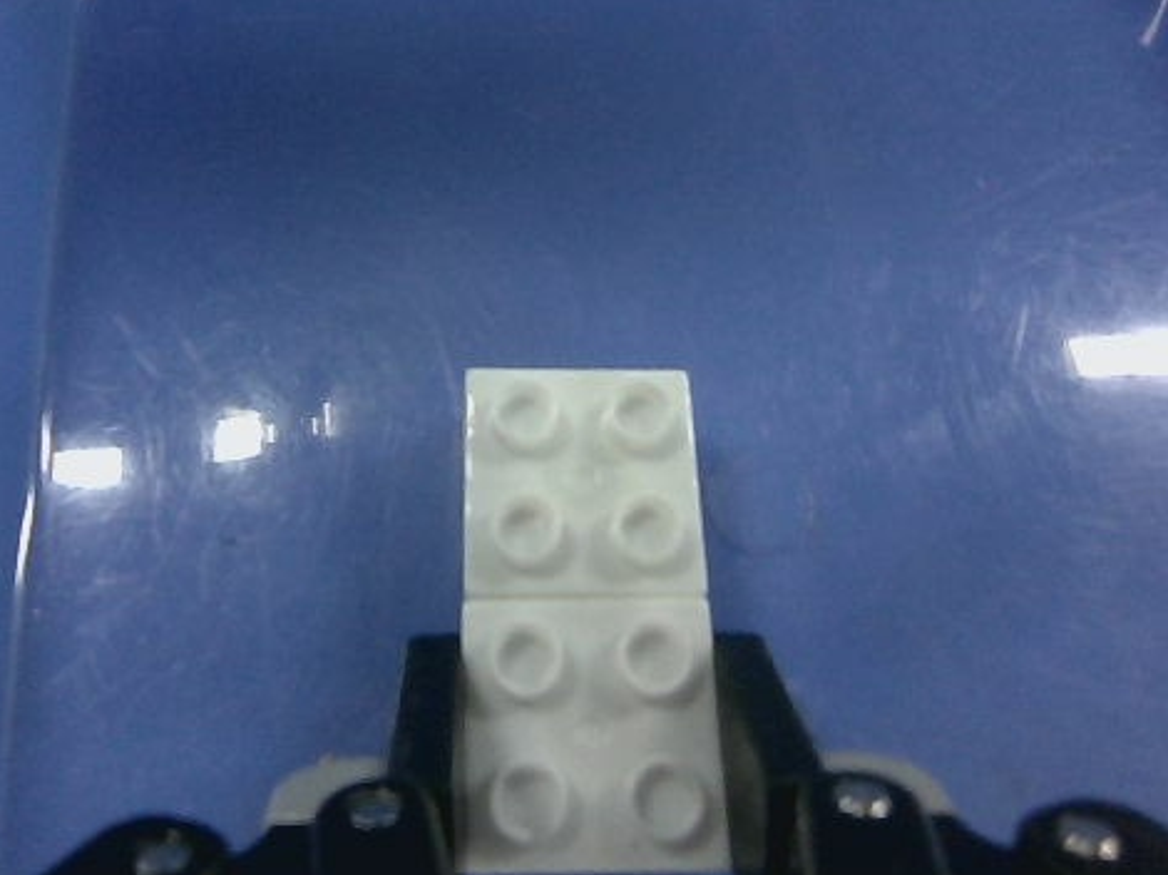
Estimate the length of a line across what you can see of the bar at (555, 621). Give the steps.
Physical span ≈ 3.2 cm
Edges: (460, 621), (711, 621)
Span in pixels = 711 − 460 = 251 px
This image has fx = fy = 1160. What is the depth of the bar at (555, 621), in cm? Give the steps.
Depth = focal length × physical span / span in pixels = 1160 × 3.2 / 251 = 14.8 cm
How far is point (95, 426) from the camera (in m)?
0.18
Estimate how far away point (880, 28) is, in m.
0.22
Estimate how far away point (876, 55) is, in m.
0.22
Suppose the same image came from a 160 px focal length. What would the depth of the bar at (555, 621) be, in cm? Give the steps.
Depth = focal length × physical span / span in pixels = 160 × 3.2 / 251 = 2.0 cm
